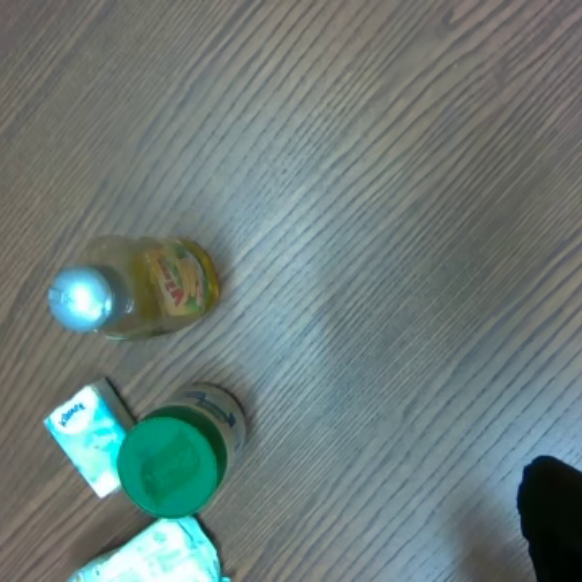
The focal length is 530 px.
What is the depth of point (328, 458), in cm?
39.2
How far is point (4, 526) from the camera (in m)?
0.442
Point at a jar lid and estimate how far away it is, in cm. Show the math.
Location: (168, 468)
Endpoints: (131, 430), (204, 504)
Span in the image = √((204 − 131)² + (504 − 430)²) = 104 px
Physical span ≈ 6.4 cm
Distance from the camera = focal length × physical span ÷ span in the image = 530 × 6.4 ÷ 104 = 32.6 cm
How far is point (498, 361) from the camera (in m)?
0.367
